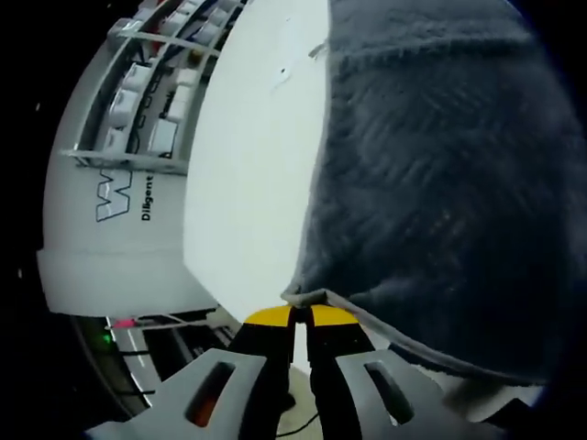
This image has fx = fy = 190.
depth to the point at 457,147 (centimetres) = 10.1
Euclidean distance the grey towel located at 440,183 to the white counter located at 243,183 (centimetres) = 31.3
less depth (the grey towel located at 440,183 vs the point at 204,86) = grey towel located at 440,183
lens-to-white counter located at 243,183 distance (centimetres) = 34.8
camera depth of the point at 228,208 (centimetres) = 39.0
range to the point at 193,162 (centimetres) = 67.1
